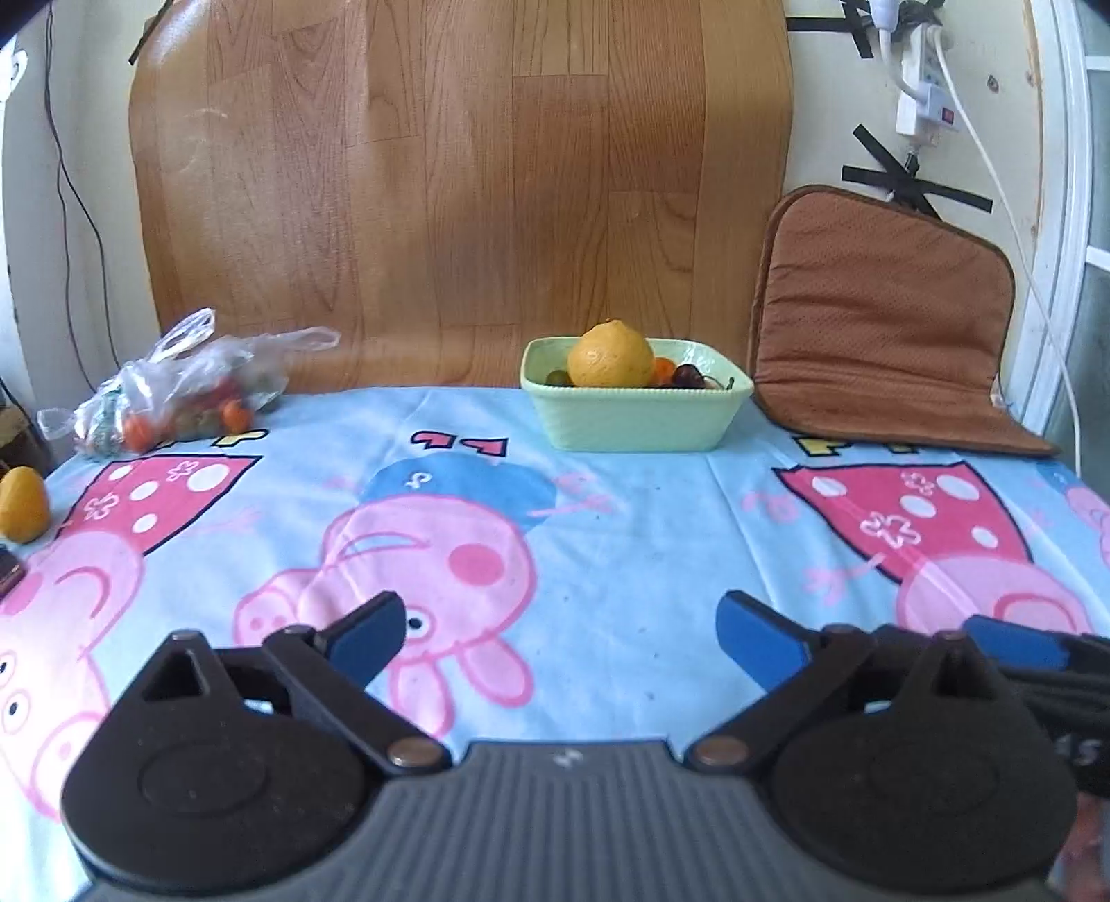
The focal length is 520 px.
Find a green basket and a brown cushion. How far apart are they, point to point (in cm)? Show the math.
Green basket: at (580, 418), depth ≈ 35.4 cm
Brown cushion: at (880, 314), depth ≈ 47.5 cm
Offset in the image plane ≈ 36.4 cm
Depth offset = 47.5 - 35.4 = 12.1 cm
Total distance = sqrt(offset in the image plane^2 + depth offset^2) = sqrt(36.4^2 + 12.1^2) = 38.4 cm
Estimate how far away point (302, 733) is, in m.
0.058
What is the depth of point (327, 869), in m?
0.037
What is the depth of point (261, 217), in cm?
44.6
